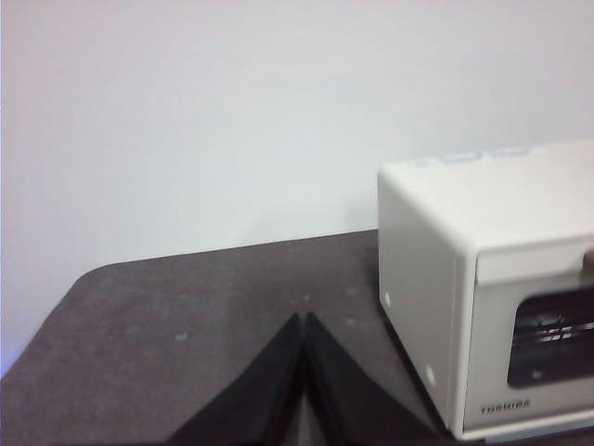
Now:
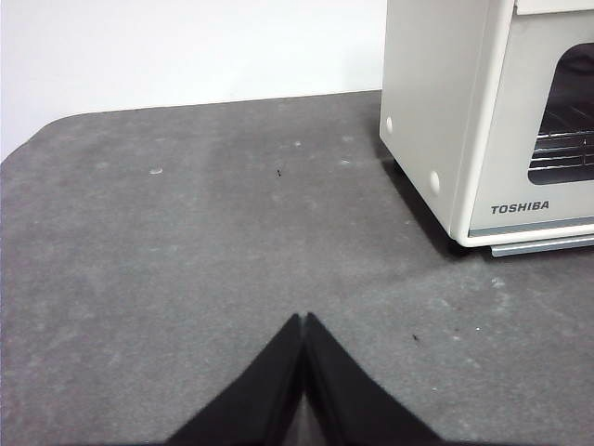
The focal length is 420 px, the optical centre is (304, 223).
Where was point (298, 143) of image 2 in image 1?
[307, 297]
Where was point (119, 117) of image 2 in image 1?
[144, 268]
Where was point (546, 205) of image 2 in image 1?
[526, 404]
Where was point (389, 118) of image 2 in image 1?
[387, 294]
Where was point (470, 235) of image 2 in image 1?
[464, 430]
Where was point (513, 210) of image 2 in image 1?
[499, 410]
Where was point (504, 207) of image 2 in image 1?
[491, 408]
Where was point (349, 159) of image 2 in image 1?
[354, 318]
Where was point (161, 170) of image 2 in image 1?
[185, 335]
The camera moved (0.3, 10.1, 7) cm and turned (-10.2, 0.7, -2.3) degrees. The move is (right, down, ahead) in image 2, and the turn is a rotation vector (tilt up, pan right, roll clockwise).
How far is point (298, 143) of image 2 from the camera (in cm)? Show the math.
Match in image 1: (307, 297)
Lens distortion: small
With the camera's turn undone = (307, 297) rotated by (10.2, -0.7, 2.3) degrees = (300, 221)
Shift in y = 221 - 143 = 78 px
Pixels from centre = 221 - 223 = -2 px
Depth = (focal length · move down - pixels from centre · move ahead) / shift = (420 · 10.1 - (-2) · 7) / 78 = (4242 - (-14)) / 78 = 4256 / 78 = 54.6 cm
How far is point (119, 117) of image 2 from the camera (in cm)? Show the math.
Match in image 1: (144, 268)
Lens distortion: small
With the camera's turn undone = (144, 268) rotated by (10.2, -0.7, 2.3) degrees = (138, 186)
Shift in y = 186 - 117 = 69 px
Pixels from centre = 186 - 223 = -37 px
Depth = (focal length · move down - pixels from centre · move ahead) / shift = (420 · 10.1 - (-37) · 7) / 69 = (4242 - (-259)) / 69 = 4501 / 69 = 65.2 cm
